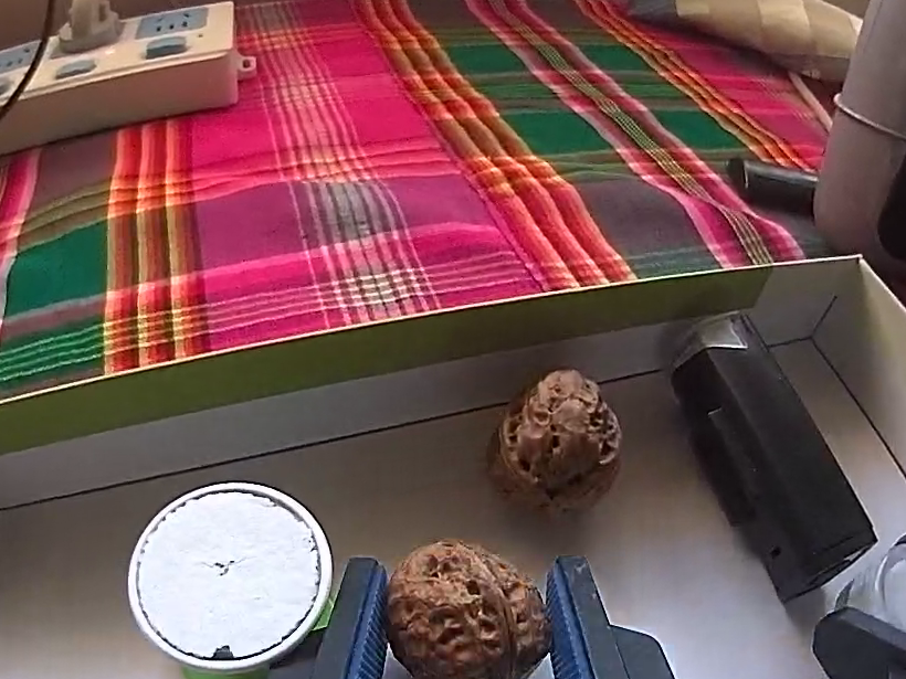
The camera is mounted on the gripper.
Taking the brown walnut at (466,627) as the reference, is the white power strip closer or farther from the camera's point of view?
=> farther
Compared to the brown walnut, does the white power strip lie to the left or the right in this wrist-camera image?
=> left
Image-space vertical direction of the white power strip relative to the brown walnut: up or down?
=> up
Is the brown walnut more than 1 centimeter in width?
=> yes
